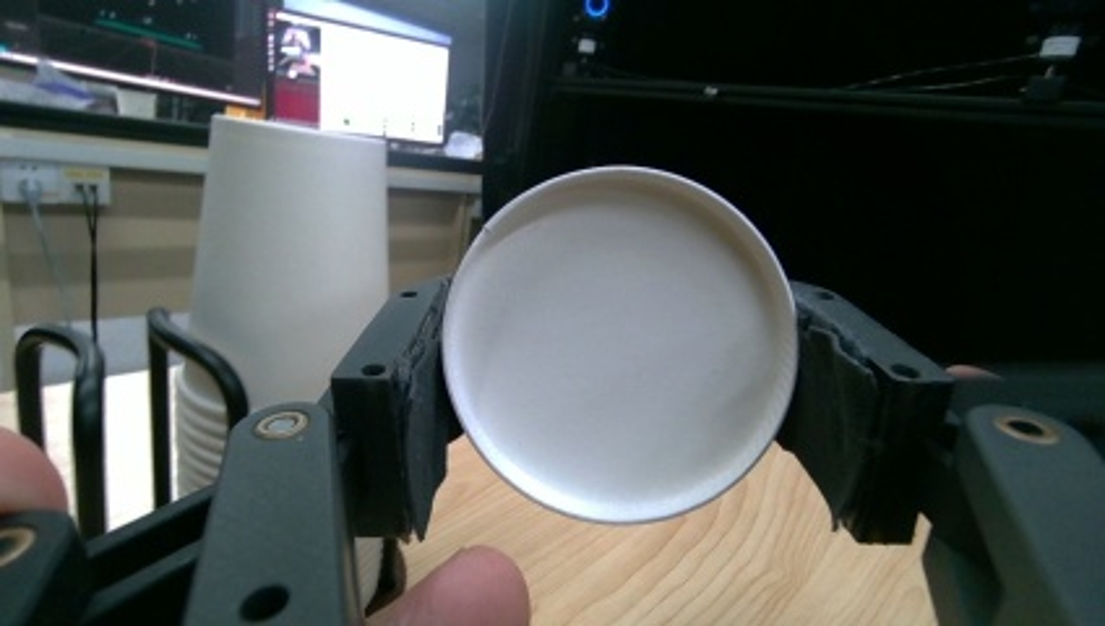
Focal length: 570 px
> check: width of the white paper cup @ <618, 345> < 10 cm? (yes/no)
yes
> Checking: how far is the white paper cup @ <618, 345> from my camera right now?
9.9 cm or so.
